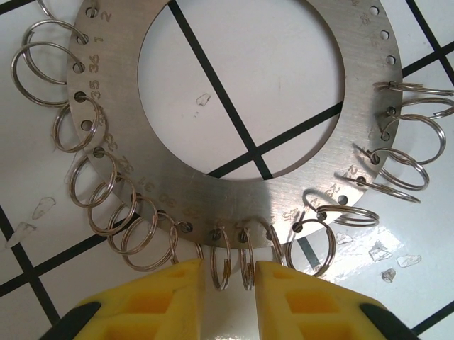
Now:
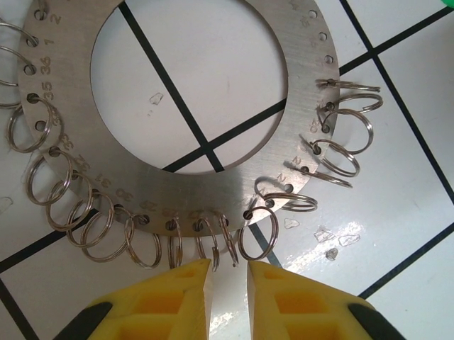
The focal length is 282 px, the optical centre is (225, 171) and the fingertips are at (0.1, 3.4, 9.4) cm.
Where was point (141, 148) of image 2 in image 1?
[186, 151]
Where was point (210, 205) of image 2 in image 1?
[257, 215]
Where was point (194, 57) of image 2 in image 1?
[243, 56]
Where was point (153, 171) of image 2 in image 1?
[198, 176]
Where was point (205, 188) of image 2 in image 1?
[252, 197]
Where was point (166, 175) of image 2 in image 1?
[211, 180]
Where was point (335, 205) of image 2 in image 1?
[395, 221]
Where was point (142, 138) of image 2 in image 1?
[188, 141]
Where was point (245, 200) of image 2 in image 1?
[295, 211]
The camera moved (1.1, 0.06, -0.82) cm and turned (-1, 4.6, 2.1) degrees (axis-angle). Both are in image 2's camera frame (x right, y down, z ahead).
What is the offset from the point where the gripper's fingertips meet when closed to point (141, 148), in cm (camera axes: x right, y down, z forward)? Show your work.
In image 1: (186, 151)
Lens distortion: small
Corrected for the turn = (186, 151) rotated by (1, -4.6, -2.1) degrees = (162, 148)
Parallax in x = 162 - 141 = 21 px
Pixels from centre = 162 - 225 = -63 px
Depth = (focal length * move right - pixels from centre * move ahead) / parallax = (282 * 1.1 - (-63) * (-0.82)) / 21 = (310.2 - 51.66) / 21 = 258.54 / 21 = 12.3 cm
Right of the camera = (x - centre x) * depth / focal length = (141 - 225) * 12.3 / 282 = -3.7 cm
Down from the camera = (y - centre y) * depth / focal length = (148 - 171) * 12.3 / 282 = -1.0 cm
From the fingertips = (right, down, depth) - fingertips = (-3.7, -1.0, 12.3) - (0.1, 3.4, 9.4) = (-3.8, -4.4, 2.9) cm
Between the fingers? no
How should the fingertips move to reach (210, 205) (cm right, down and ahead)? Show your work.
In image 1: (257, 215)
Lens distortion: small
Corrected for the turn = (257, 215) rotated by (1, -4.6, -2.1) degrees = (236, 209)
Parallax in x = 236 - 210 = 26 px
Pixels from centre = 236 - 225 = 11 px
Depth = (focal length * move right - pixels from centre * move ahead) / parallax = (282 * 1.1 - 11 * (-0.82)) / 26 = (310.2 - (-9.02)) / 26 = 319.22 / 26 = 12.3 cm
Right of the camera = (x - centre x) * depth / focal length = (210 - 225) * 12.3 / 282 = -0.7 cm
Down from the camera = (y - centre y) * depth / focal length = (205 - 171) * 12.3 / 282 = 1.5 cm
From the fingertips = (right, down, depth) - fingertips = (-0.7, 1.5, 12.3) - (0.1, 3.4, 9.4) = (-0.8, -1.9, 2.9) cm
Between the fingers? no
